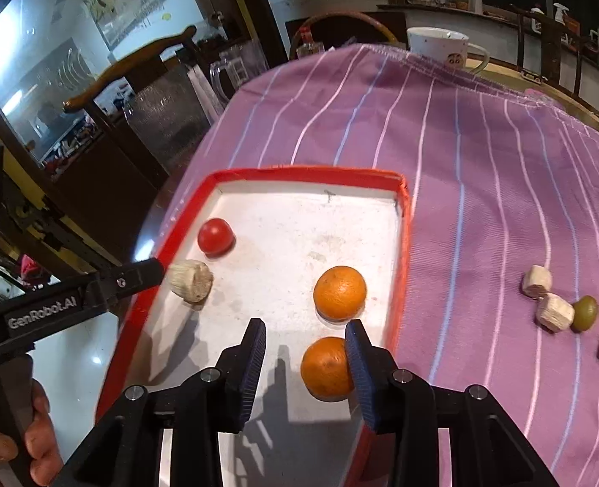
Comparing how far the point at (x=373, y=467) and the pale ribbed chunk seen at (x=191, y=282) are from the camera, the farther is the pale ribbed chunk seen at (x=191, y=282).
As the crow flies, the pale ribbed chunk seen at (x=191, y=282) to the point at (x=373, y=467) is 18.1 centimeters.
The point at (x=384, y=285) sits 17.3 centimeters from the camera.
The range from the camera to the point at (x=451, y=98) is 29.5 centimeters.
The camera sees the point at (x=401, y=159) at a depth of 22.5 centimeters.
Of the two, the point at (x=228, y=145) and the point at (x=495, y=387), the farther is the point at (x=228, y=145).
